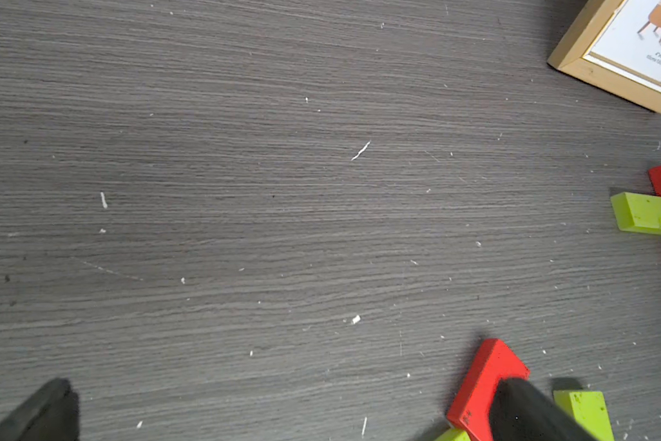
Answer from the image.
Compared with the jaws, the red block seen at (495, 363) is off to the right.
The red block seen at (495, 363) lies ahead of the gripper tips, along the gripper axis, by 0.135m.
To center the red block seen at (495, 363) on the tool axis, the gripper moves 0.144m right and 0.152m down.
